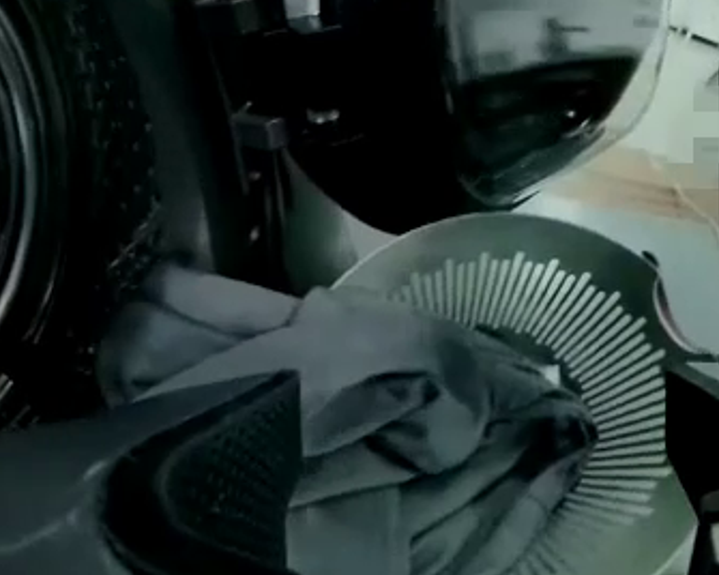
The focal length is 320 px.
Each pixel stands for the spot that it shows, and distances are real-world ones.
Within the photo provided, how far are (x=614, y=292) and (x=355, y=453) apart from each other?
296 millimetres

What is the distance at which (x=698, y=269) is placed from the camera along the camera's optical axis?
0.46m

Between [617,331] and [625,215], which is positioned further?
[625,215]

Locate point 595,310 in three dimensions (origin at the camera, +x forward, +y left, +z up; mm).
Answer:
(316, -268, -39)

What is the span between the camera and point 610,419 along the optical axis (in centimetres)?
32.8

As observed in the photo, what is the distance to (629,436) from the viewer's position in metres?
0.28

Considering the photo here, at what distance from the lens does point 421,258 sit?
0.33 m

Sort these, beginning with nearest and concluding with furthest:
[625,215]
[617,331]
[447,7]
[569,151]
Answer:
[447,7] → [569,151] → [617,331] → [625,215]

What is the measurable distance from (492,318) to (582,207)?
0.44m

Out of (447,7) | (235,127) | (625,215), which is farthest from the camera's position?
(625,215)

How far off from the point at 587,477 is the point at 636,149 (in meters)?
1.37

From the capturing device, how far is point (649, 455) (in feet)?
0.75

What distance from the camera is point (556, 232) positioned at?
0.914 ft

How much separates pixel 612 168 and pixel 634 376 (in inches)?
37.89

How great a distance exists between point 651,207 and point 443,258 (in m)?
0.84

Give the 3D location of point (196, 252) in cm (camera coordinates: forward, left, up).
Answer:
(22.7, 11.0, 2.0)

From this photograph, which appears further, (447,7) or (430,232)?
(430,232)

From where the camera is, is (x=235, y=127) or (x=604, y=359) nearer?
(x=235, y=127)

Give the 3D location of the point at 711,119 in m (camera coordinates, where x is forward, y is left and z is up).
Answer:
(1.124, -2.308, 1.078)

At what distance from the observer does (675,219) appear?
54.5 centimetres

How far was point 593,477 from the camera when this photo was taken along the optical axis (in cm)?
32.1

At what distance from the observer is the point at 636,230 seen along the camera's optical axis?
55.8cm

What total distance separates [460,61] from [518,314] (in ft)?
1.23
